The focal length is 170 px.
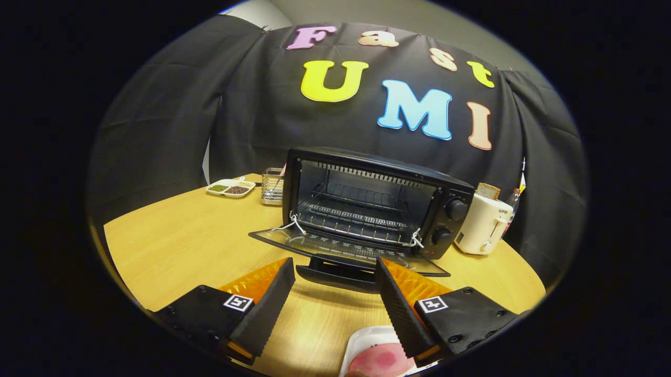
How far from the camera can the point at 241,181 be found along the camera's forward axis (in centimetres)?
57.2

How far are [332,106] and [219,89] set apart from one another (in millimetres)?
688

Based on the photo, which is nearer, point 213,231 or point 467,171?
point 213,231

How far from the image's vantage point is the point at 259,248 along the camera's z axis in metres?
0.272

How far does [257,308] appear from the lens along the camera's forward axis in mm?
63

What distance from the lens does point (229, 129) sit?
0.736 m

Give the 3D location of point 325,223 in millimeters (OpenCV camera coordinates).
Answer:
(-28, 67, 345)

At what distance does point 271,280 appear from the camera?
99 millimetres

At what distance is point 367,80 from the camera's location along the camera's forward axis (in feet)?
2.055

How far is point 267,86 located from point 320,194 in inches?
30.16

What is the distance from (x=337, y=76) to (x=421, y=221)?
0.807 meters

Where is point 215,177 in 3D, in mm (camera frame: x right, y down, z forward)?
(-721, -117, 804)

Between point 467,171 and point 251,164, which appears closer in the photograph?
point 467,171

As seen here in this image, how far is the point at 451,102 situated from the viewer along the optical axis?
59.2cm

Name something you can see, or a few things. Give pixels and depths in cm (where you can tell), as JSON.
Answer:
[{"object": "handle", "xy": [338, 272], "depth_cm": 15.3}, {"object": "round wooden table", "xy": [178, 246]}, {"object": "black toaster oven", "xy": [367, 204], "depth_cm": 46.2}, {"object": "bread slice", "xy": [487, 190], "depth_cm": 36.5}, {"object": "white pop-up toaster", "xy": [485, 225], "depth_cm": 28.8}, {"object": "wire holder", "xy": [272, 186]}]

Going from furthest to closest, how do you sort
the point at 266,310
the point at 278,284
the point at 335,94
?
the point at 335,94, the point at 278,284, the point at 266,310

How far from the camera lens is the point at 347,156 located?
267mm

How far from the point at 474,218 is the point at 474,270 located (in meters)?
0.146
